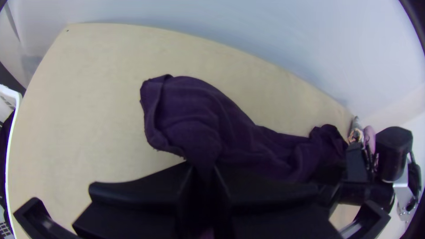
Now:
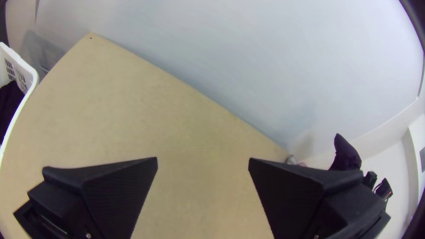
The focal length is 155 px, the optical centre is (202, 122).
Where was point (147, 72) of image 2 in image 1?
[142, 37]
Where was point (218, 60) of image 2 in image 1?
out of view
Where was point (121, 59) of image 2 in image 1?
[106, 35]
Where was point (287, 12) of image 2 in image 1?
out of view
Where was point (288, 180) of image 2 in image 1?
on the gripper
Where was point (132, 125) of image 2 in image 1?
[126, 118]
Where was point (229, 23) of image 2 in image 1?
out of view
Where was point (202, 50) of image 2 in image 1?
out of view
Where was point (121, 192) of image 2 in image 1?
on the gripper
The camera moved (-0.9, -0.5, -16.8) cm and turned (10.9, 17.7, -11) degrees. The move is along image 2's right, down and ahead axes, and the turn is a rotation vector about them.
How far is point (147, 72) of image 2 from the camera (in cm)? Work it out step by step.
Match in image 1: (142, 37)
Lens distortion: too large to triangulate
Depth by eye ~ 42.1 cm
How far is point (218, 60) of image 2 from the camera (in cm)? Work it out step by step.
Match in image 1: out of view, so can't triangulate
Depth by eye ~ 43.8 cm
